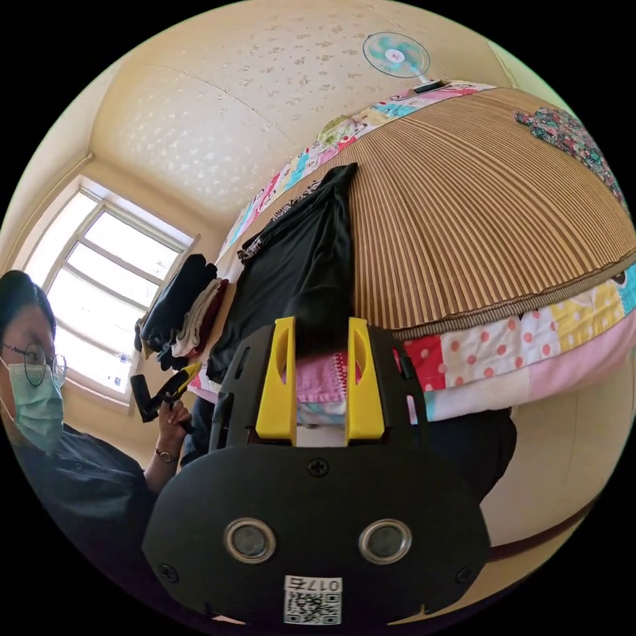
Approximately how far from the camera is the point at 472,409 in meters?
0.132

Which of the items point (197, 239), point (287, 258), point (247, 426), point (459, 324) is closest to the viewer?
point (247, 426)

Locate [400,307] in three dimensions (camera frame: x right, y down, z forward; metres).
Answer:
(0.094, -0.019, 0.202)

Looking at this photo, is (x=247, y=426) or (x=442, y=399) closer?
(x=247, y=426)

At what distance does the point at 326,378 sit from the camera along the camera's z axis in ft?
0.785

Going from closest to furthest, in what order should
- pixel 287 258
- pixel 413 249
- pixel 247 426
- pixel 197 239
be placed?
pixel 247 426
pixel 413 249
pixel 287 258
pixel 197 239

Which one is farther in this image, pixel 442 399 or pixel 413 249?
pixel 413 249

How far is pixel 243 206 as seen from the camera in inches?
68.75

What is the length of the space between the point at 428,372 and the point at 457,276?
0.359ft

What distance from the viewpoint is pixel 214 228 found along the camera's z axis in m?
1.944

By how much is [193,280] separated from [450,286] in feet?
2.708

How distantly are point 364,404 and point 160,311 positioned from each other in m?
0.753

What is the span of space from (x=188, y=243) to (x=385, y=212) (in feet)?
7.926

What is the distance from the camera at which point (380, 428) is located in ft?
0.197

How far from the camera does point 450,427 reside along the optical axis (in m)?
0.143

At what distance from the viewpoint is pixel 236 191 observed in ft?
5.182

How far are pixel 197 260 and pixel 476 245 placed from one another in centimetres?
88.7

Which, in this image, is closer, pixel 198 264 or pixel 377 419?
pixel 377 419

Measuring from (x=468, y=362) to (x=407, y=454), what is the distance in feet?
0.489

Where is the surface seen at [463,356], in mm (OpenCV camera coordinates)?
(139, 31, 145)

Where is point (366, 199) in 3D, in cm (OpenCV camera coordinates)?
(10.3, -26.8, 34.0)

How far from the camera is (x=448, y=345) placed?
15.5cm

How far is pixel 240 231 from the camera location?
1.201 metres
